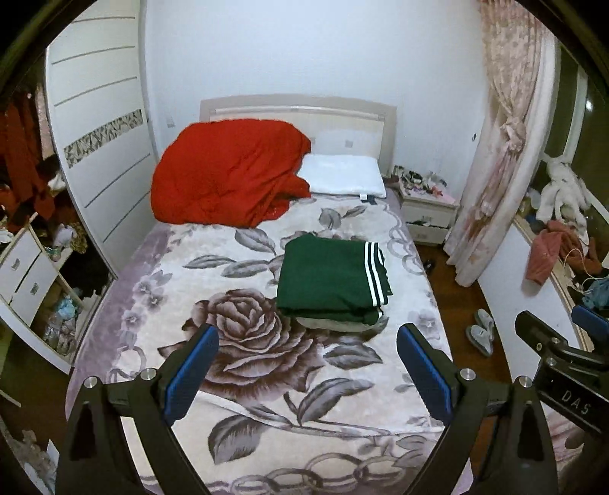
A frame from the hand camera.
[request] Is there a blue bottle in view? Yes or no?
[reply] no
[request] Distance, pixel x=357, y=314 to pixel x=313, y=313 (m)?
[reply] approx. 0.133 metres
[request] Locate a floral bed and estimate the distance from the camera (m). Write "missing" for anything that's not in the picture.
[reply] x=267, y=381, 0.608 metres
